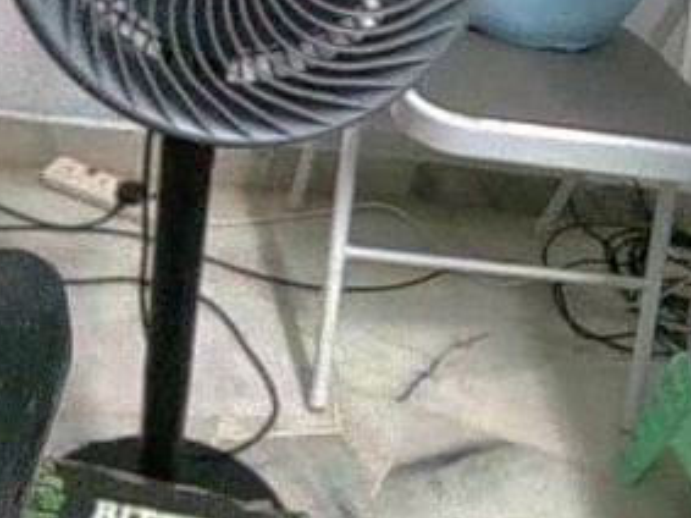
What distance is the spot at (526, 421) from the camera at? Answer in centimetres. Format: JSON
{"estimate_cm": 119.6}
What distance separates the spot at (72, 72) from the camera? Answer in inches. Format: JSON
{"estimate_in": 19.6}
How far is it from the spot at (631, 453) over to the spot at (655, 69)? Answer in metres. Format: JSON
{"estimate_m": 0.437}
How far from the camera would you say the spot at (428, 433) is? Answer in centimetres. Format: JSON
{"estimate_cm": 114.5}
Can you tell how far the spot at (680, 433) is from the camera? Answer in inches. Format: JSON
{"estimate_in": 42.8}
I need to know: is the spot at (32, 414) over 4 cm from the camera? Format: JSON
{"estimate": true}
